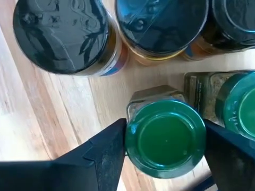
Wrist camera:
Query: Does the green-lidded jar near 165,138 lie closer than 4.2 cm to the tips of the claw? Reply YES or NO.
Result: YES.
